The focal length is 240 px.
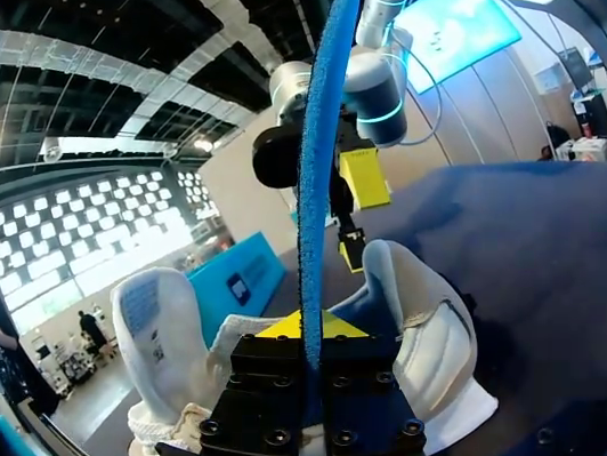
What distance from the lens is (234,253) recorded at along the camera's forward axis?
488 millimetres

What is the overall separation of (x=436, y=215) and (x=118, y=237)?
7587 millimetres

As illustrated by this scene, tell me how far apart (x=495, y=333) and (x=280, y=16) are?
6414 millimetres

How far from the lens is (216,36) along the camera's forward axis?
379.8 centimetres

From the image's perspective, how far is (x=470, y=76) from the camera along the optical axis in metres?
1.498

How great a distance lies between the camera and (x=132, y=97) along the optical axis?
4.171 metres

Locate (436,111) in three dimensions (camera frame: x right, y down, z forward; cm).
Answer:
(112.0, -98.0, 164.6)

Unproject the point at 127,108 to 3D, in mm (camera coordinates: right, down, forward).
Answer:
(-4479, -2935, 4300)

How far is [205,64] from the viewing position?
4.480 metres

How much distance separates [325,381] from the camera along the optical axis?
0.068 meters

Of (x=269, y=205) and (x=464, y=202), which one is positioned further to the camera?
(x=269, y=205)

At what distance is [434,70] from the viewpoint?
4.296ft

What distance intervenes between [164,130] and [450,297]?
7816 millimetres

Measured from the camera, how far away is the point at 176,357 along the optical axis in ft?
0.383

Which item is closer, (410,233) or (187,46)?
(410,233)

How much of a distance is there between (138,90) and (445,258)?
6.473 m

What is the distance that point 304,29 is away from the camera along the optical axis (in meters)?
4.706

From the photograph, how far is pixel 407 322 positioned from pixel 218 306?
0.337m

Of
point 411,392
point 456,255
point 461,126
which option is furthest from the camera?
point 461,126

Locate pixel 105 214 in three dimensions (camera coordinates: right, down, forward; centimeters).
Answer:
(-577.7, -33.1, 527.6)

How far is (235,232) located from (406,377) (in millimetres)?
2765

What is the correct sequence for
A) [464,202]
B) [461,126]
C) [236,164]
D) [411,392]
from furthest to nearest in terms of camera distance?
[236,164] → [461,126] → [464,202] → [411,392]

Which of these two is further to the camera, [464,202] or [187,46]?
[187,46]
